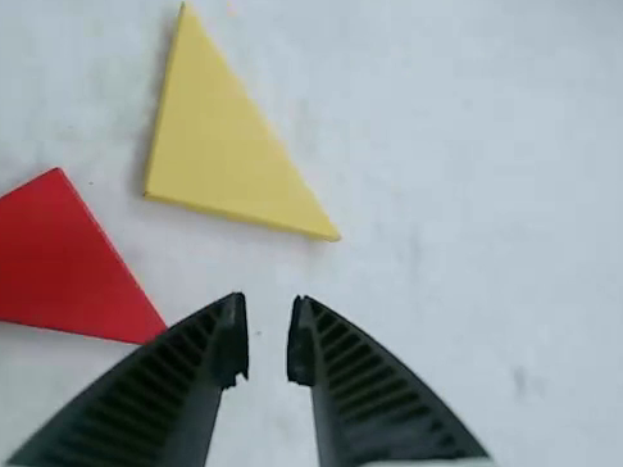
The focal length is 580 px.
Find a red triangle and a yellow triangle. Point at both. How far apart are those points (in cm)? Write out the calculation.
Red triangle: at (24, 259), depth ≈ 17.0 cm
Yellow triangle: at (224, 144), depth ≈ 19.2 cm
Offset in the image plane ≈ 6.7 cm
Depth offset = 19.2 - 17.0 = 2.2 cm
Distance = sqrt(offset in the image plane^2 + depth offset^2) = sqrt(6.7^2 + 2.2^2) = 7.1 cm
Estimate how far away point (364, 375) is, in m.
0.100
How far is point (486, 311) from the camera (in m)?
0.230
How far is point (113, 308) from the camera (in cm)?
17.8
